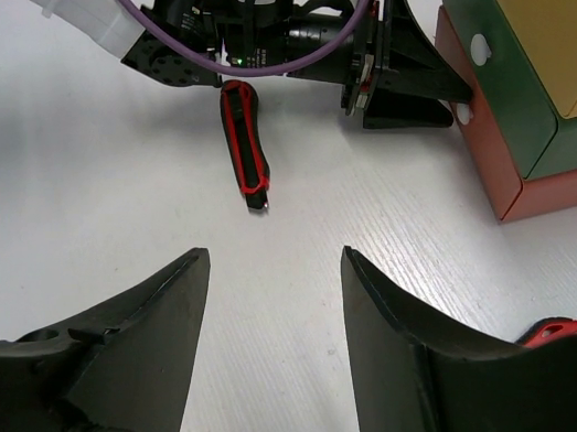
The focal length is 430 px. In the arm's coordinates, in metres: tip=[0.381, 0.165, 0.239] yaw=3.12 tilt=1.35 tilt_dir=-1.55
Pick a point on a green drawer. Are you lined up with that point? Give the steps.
Green drawer: pixel (548, 144)
Going straight down, the gripper lands at: (331, 354)
Offset right in the image ≈ 0.142 m
Offset up in the image ≈ 0.097 m
Image right, in the arm's axes = (cos(yaw), sin(yaw)) = (cos(3.12), sin(3.12)) = (-1.000, 0.022)
Image up, in the arm's axes = (-sin(yaw), cos(yaw)) = (-0.022, -1.000)
Move = offset right · image right + offset up · image up = 0.142 · (-1.000, 0.022) + 0.097 · (-0.022, -1.000) = (-0.144, -0.094) m
Target = tip + move = (0.381, 0.165) + (-0.144, -0.094) = (0.237, 0.071) m
Distance to move = √((-0.144)² + (-0.094)²) = 0.172 m
Lined up (within 0.02 m)? 0.172 ≥ 0.02, so no
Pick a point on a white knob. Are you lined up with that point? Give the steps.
White knob: pixel (480, 45)
Going straight down, the gripper lands at: (331, 354)
Offset right in the image ≈ 0.121 m
Offset up in the image ≈ 0.186 m
Image right, in the arm's axes = (cos(yaw), sin(yaw)) = (cos(3.12), sin(3.12)) = (-1.000, 0.022)
Image up, in the arm's axes = (-sin(yaw), cos(yaw)) = (-0.022, -1.000)
Move = offset right · image right + offset up · image up = 0.121 · (-1.000, 0.022) + 0.186 · (-0.022, -1.000) = (-0.125, -0.183) m
Target = tip + move = (0.381, 0.165) + (-0.125, -0.183) = (0.256, -0.018) m
Distance to move = √((-0.125)² + (-0.183)²) = 0.222 m
Lined up (within 0.02 m)? 0.222 ≥ 0.02, so no
